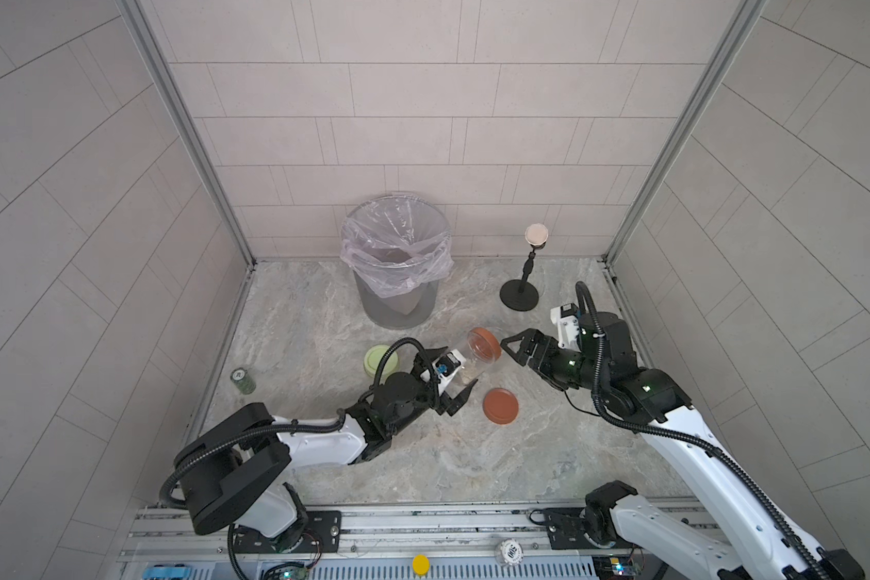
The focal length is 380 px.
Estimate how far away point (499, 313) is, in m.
1.097
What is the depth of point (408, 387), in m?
0.624
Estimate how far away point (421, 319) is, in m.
1.081
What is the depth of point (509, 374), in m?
0.965
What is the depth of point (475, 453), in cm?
84.3
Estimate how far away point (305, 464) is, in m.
0.525
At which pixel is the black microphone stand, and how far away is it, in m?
(511, 290), 1.149 m
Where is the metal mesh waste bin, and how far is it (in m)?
(376, 307), 1.073 m
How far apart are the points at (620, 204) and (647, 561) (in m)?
0.869
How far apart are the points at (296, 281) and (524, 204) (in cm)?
72.5
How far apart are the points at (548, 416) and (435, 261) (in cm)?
45.4
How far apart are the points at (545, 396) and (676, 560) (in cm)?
42.2
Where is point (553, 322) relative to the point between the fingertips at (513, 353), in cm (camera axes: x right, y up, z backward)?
6.3, 6.3, 4.1
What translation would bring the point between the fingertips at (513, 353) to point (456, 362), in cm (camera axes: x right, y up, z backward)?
-12.1, -0.3, 7.6
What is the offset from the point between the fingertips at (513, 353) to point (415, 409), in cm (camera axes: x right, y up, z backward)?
-19.3, -9.1, 6.2
